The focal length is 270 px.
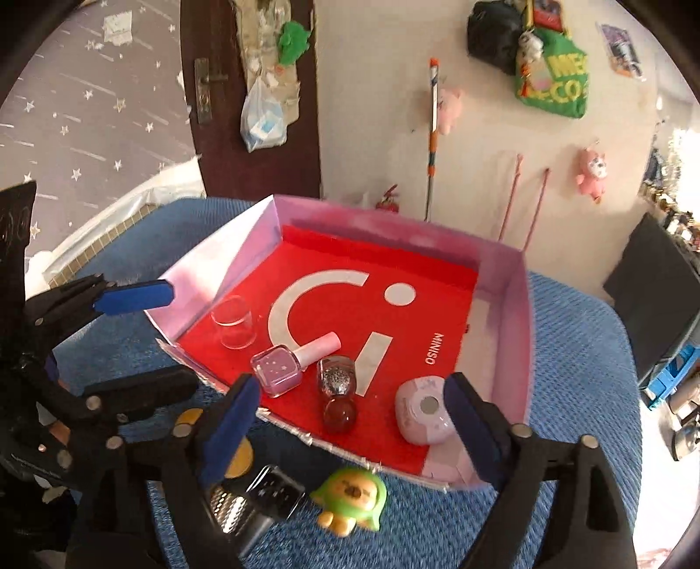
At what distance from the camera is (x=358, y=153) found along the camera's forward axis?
1284mm

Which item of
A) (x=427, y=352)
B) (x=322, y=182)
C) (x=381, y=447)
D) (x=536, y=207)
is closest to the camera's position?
(x=381, y=447)

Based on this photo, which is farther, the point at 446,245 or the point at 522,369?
the point at 446,245

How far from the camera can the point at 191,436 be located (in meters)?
0.066

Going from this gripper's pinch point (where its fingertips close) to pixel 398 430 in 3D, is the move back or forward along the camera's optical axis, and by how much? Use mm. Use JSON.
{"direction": "forward", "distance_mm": 55}

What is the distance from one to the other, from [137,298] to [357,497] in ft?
0.601

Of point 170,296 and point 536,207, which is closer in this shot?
point 170,296

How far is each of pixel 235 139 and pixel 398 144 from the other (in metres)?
0.774

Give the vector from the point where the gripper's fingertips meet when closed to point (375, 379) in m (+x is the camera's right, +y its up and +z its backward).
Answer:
(0.019, -0.026, -0.088)

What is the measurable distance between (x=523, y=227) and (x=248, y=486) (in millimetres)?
1434

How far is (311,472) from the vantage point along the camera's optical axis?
0.163 meters

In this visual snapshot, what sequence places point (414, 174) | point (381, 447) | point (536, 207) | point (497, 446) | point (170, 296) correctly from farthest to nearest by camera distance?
point (414, 174) → point (536, 207) → point (381, 447) → point (170, 296) → point (497, 446)

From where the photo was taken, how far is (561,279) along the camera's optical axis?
115.8cm

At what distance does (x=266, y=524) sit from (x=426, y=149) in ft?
4.558

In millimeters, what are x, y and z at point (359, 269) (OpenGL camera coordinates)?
(11, 40, -314)

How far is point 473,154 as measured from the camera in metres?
1.006

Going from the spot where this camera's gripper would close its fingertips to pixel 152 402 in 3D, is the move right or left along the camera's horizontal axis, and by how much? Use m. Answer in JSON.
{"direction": "left", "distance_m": 0.081}

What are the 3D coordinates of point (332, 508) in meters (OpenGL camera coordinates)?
(-0.011, -0.119, -0.123)

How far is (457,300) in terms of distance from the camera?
0.270 m

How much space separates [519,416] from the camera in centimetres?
12.8

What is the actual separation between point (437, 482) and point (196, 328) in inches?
10.33

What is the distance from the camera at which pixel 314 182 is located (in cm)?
144.0

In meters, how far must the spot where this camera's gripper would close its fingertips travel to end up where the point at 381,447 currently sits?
0.085

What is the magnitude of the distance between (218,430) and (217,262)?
248 mm

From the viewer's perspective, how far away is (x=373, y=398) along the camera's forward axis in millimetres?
205

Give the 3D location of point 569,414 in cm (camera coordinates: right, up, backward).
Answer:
(20.5, -10.4, -17.4)
